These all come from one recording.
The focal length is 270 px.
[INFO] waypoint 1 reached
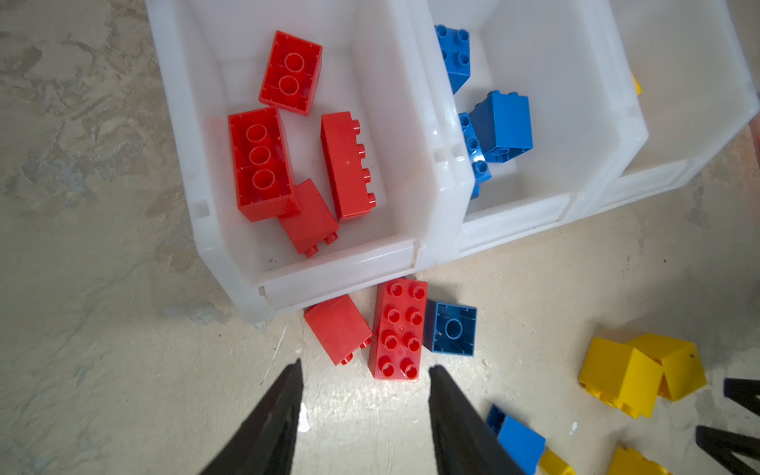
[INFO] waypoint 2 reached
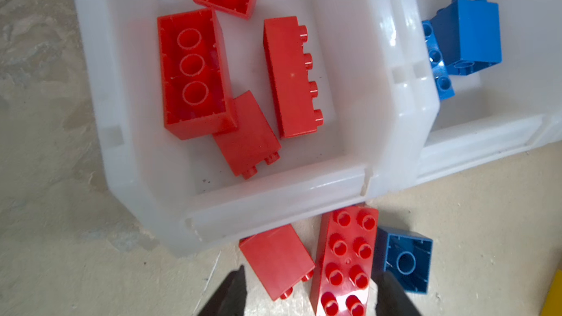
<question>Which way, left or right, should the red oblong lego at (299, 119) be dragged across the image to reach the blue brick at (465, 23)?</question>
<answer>right</answer>
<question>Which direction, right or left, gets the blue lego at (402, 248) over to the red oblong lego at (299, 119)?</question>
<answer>left</answer>
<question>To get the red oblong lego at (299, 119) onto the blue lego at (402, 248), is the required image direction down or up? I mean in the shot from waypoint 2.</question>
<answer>down</answer>
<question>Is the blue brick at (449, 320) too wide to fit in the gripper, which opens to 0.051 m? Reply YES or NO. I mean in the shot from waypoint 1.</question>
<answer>NO</answer>
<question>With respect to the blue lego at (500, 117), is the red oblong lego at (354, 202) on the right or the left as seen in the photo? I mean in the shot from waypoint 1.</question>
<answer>left</answer>
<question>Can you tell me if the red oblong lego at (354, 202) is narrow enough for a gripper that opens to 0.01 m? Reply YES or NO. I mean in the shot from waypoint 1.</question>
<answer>NO</answer>
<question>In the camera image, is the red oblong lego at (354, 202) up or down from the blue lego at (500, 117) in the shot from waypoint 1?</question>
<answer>down</answer>
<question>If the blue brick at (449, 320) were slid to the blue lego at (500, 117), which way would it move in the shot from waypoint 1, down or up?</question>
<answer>up</answer>
